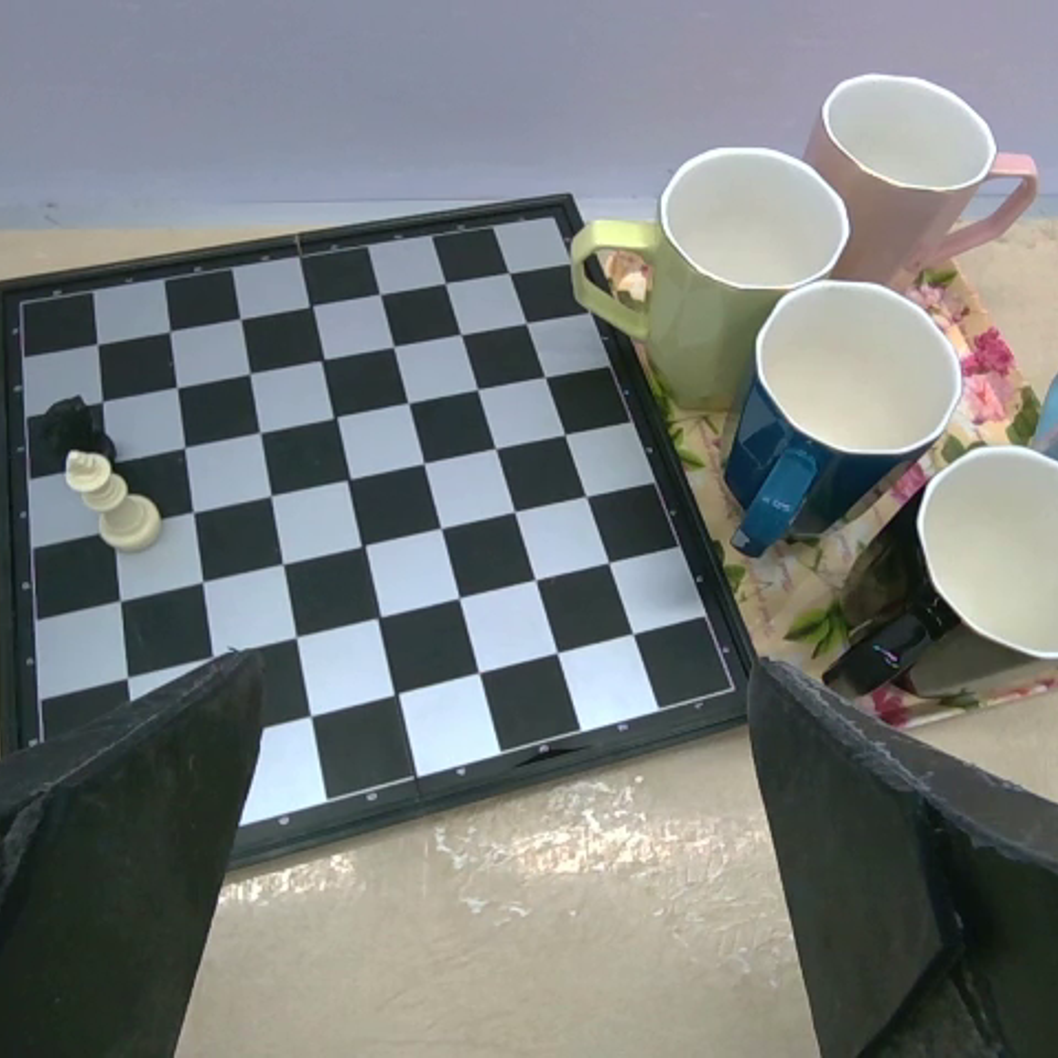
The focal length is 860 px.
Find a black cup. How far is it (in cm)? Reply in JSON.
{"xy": [1012, 563], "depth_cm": 32.9}
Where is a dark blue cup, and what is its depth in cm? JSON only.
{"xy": [847, 386], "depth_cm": 37.0}
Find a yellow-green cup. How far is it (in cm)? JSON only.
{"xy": [726, 254], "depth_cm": 40.1}
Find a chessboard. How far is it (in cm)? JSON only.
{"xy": [362, 486], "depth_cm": 40.6}
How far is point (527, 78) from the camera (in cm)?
47.4
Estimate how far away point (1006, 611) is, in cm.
32.1
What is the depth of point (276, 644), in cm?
37.0
